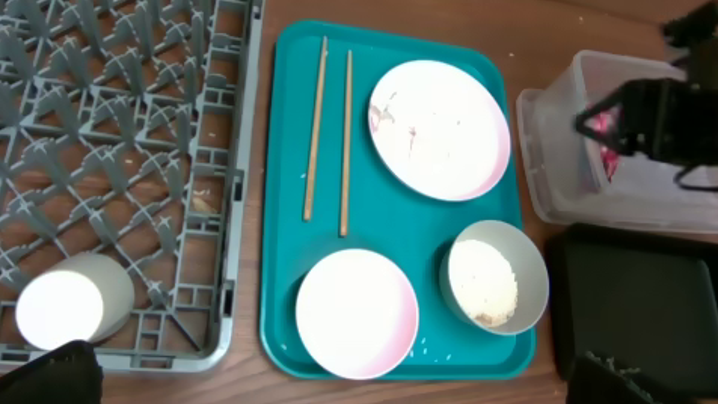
please estimate depth for the spot at pixel (494, 291)
Tell me briefly.
Answer: Looks like 21.9 inches.
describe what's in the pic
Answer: A teal tray with chopsticks and white dishes sits on a wooden table, with a grey dish rack holding a cup on the left, and a clear plastic container and a black tray on the right.
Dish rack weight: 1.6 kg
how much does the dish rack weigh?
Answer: The dish rack weighs 1.6 kg.
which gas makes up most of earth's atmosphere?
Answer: Nitrogen
I want to know how far the surface at (638, 250) is from the camera. Answer in a sentence.
Answer: The depth is 25.5 inches.
Is the surface at (709, 198) or is the surface at (494, 24) the farther one from the camera? Answer in a sentence.
Answer: The surface at (494, 24) is further away.
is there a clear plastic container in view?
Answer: Yes, on the right.
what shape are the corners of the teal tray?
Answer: The teal tray's corners are rounded.
